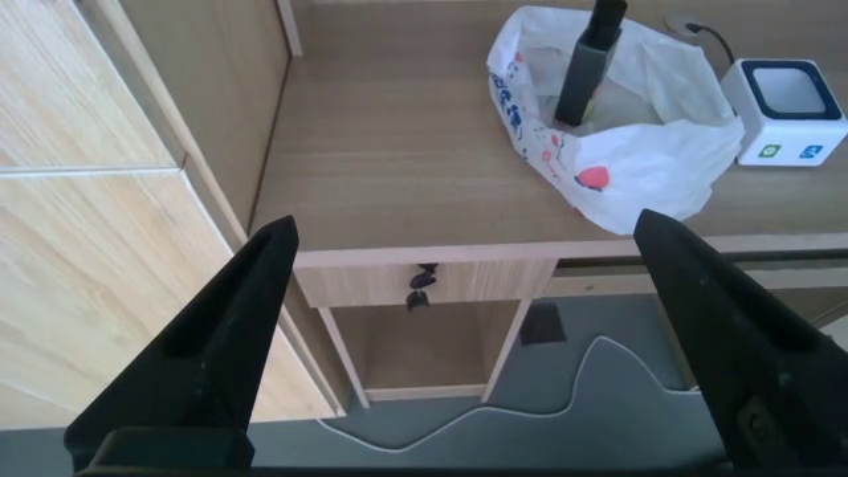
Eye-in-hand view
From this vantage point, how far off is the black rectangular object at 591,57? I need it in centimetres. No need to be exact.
47 centimetres

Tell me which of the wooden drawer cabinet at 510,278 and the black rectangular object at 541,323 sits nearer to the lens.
The wooden drawer cabinet

